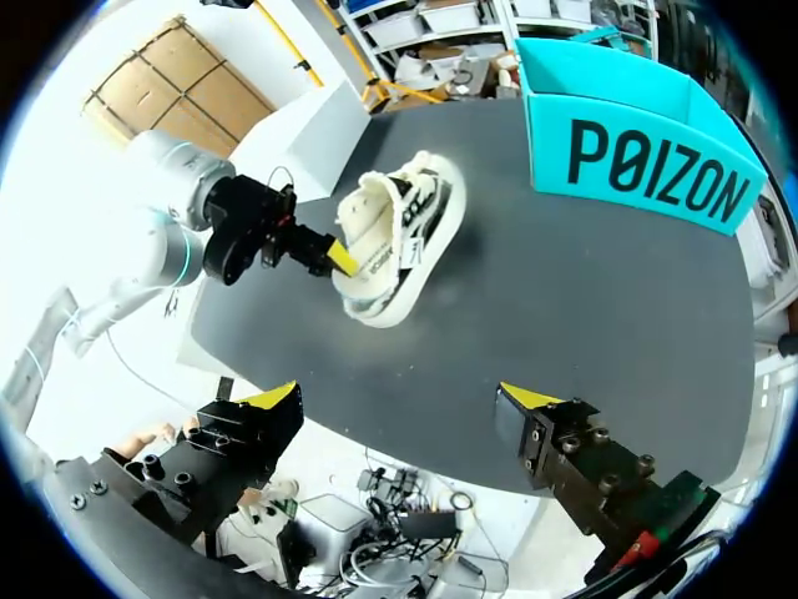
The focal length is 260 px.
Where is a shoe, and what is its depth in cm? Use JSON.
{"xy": [400, 219], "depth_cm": 26.0}
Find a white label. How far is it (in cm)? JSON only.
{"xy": [414, 243], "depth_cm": 29.2}
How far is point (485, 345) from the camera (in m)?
0.272
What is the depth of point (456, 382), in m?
0.269
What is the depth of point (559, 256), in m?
0.273
